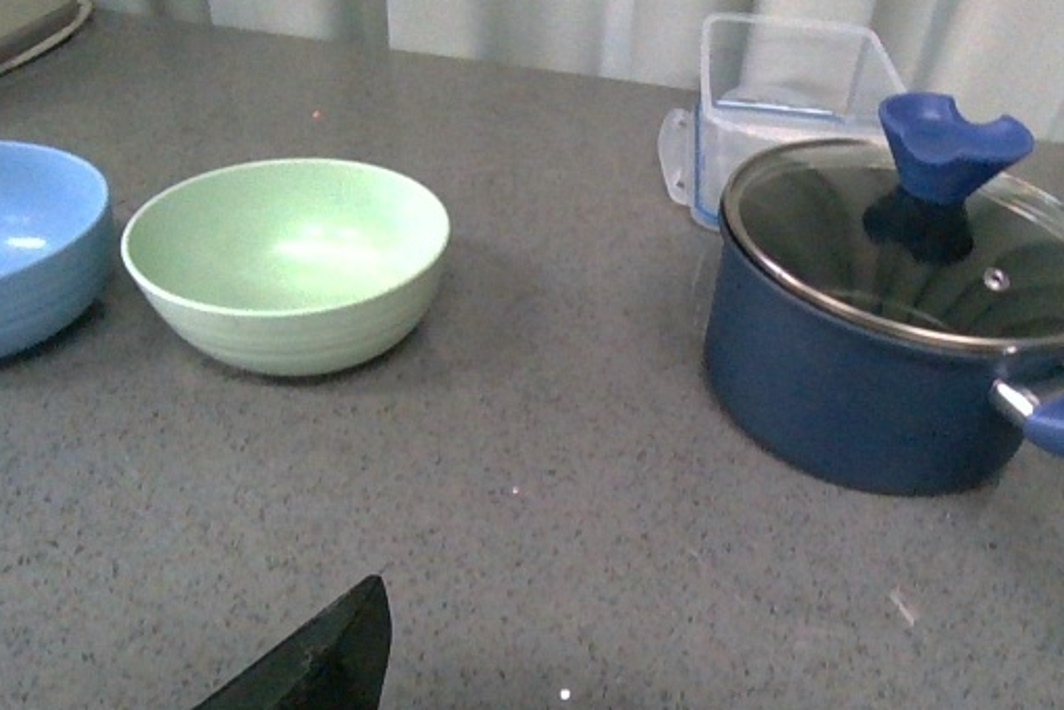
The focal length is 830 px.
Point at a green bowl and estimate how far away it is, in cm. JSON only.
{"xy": [284, 262], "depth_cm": 41.6}
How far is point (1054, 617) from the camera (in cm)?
31.5
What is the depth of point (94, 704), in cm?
25.0
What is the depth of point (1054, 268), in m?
0.344
